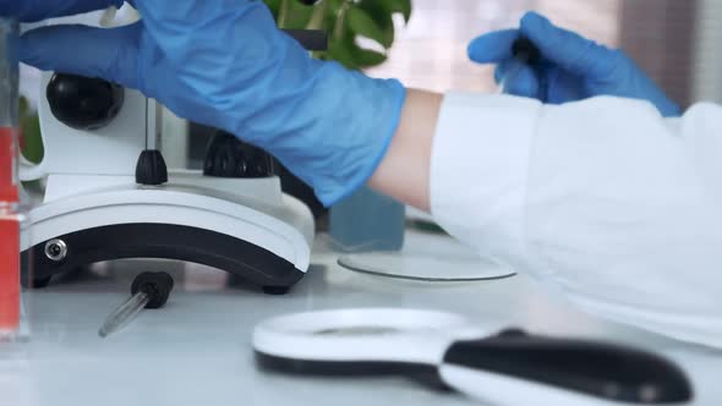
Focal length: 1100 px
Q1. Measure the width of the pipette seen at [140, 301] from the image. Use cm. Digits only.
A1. 1.4

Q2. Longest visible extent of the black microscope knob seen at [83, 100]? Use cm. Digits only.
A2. 4.5

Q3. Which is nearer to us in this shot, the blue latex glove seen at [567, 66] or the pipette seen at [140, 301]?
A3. pipette

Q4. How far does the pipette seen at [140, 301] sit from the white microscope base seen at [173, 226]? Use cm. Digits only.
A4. 5.2

